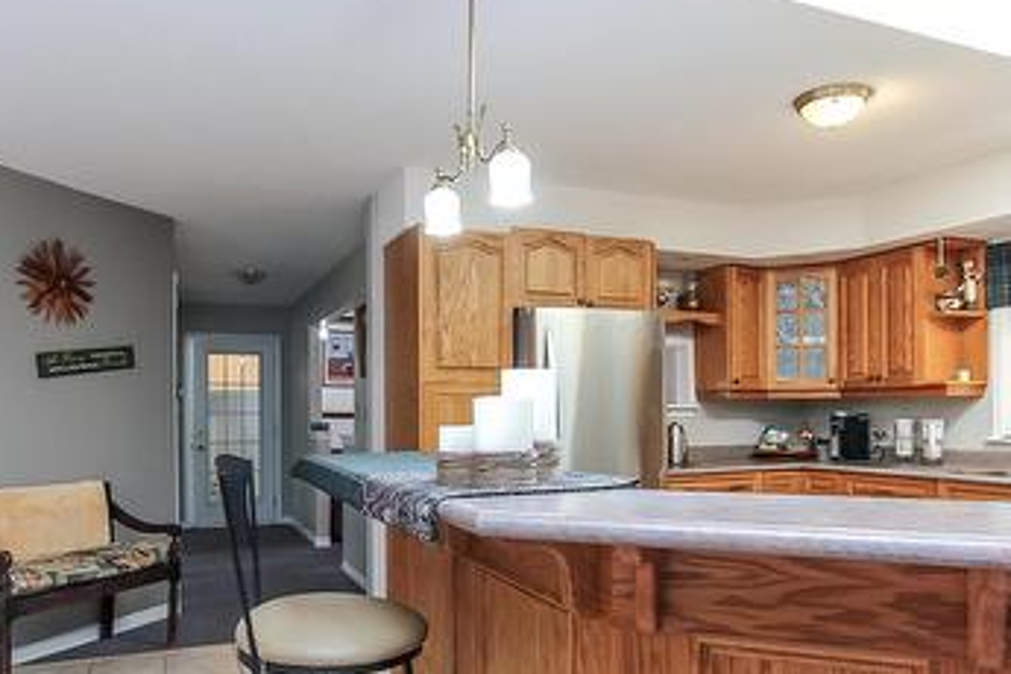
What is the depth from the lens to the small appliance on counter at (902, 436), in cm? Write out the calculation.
Opposite edges: (904, 417), (903, 460)
Real size across the line of sight ≈ 24.9 cm
Size in the image = sqrt((904 - 903)^2 + (460 - 417)^2) = 43 px
Focal length ≈ 790 px
Distance from the camera = focal length * real size / size in the image = 790 * 24.9 / 43 = 457.5 cm
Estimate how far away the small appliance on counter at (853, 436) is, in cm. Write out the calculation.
Opposite edges: (851, 411), (851, 462)
Real size across the line of sight ≈ 31.5 cm
Size in the image = 462 - 411 = 51 px
Distance from the camera = focal length * real size / size in the image = 790 * 31.5 / 51 = 487.9 cm
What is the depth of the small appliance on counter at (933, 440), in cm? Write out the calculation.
Opposite edges: (932, 417), (931, 463)
Real size across the line of sight ≈ 26.0 cm
Size in the image = sqrt((932 - 931)^2 + (463 - 417)^2) = 46 px
Distance from the camera = focal length * real size / size in the image = 790 * 26.0 / 46 = 446.5 cm
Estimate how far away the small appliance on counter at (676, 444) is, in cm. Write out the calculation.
Opposite edges: (678, 420), (678, 468)
Real size across the line of sight ≈ 29.4 cm
Size in the image = 468 - 420 = 48 px
Distance from the camera = focal length * real size / size in the image = 790 * 29.4 / 48 = 483.9 cm
